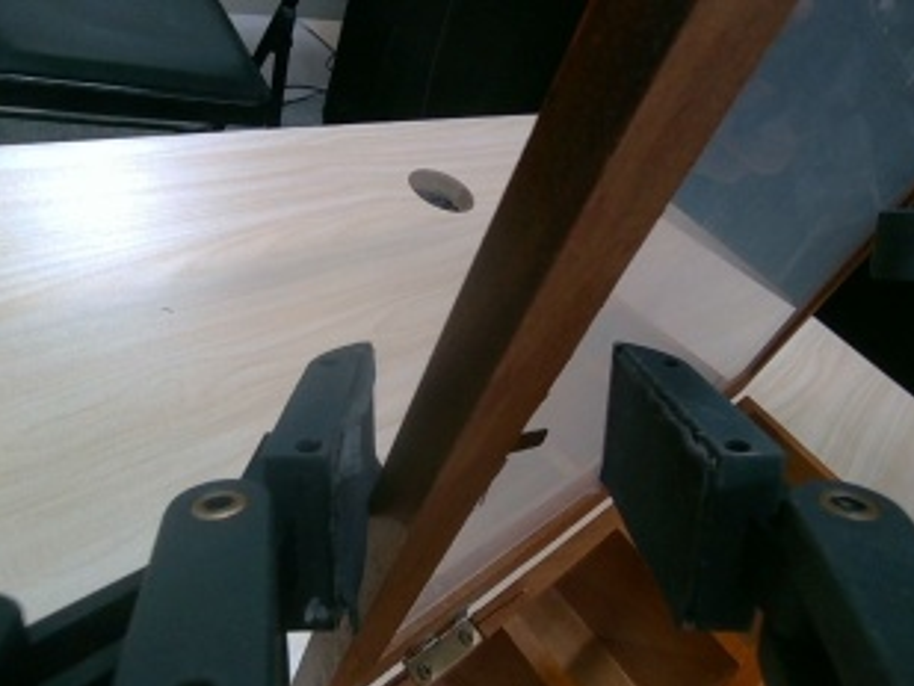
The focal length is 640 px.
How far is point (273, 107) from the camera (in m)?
0.98
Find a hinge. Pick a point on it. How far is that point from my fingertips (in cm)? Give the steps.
Where the fingertips would meet: pixel (484, 397), depth ≈ 11.4 cm
Hinge: pixel (448, 646), depth ≈ 17.5 cm
Ahead = object depth - fingertip depth = 17.5 - 11.4 = 6.1 cm
Right of the fingertips ≈ -0.4 cm
Down from the fingertips ≈ 7.2 cm
Distance = √(ahead² + right² + down²) = √(6.1² + (-0.4)² + 7.2²) = 9.4 cm
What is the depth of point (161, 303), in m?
0.29
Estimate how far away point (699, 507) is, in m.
0.07
